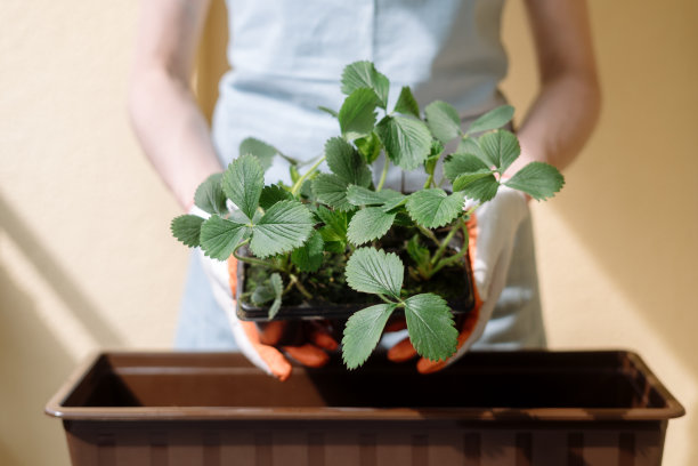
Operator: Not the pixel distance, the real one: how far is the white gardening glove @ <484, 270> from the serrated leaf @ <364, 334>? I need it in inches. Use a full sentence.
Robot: Measured in 3D, the distance from the white gardening glove @ <484, 270> to the serrated leaf @ <364, 334> is 9 inches.
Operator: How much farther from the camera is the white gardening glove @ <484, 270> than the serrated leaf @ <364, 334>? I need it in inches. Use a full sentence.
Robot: Along the optical axis, the white gardening glove @ <484, 270> lies beyond the serrated leaf @ <364, 334> by 8 inches.
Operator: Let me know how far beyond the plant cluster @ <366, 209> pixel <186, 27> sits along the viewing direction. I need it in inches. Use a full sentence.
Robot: The distance from the camera to pixel <186, 27> exceeds that to the plant cluster @ <366, 209> by 19 inches.
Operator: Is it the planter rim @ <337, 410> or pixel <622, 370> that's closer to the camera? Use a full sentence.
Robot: Of the planter rim @ <337, 410> and pixel <622, 370>, the lower depth value goes to the planter rim @ <337, 410>.
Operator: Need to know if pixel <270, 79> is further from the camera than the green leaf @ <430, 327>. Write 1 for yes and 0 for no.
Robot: 1
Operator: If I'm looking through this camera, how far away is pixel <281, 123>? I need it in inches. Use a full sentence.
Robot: Measured from the camera, pixel <281, 123> is 50 inches away.
